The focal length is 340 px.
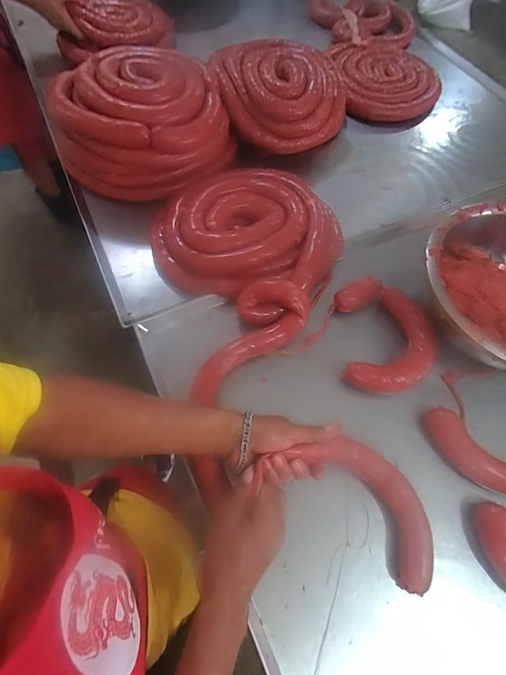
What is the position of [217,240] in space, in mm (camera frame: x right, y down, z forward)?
(-57, -158, 562)

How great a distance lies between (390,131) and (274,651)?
3.119 ft

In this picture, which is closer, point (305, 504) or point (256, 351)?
point (305, 504)

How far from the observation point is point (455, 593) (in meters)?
0.411

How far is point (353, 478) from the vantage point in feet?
1.461

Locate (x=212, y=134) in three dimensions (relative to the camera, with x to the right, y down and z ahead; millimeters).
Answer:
(-76, -380, 642)

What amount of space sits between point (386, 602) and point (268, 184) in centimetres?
63.9

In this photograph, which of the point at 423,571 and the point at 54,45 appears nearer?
the point at 423,571

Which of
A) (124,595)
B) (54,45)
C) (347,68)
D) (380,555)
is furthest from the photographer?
(54,45)

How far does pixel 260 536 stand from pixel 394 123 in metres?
0.876

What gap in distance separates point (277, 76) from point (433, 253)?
468 millimetres

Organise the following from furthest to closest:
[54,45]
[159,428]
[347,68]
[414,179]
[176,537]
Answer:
[54,45] > [347,68] > [414,179] > [176,537] > [159,428]

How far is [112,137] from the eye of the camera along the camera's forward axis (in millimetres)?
595

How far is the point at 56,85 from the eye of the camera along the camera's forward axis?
2.116 ft

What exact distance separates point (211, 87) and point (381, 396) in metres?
0.643

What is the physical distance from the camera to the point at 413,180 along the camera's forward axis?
738mm

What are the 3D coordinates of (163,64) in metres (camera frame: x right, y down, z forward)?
(-0.164, -0.501, 0.629)

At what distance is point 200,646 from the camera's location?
305 millimetres

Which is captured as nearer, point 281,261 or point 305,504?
point 305,504

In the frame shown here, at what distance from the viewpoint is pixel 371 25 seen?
92.9 centimetres

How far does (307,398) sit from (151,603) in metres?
0.316

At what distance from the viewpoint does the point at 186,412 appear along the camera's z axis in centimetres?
39.6

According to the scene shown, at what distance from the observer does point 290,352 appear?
54.1 centimetres
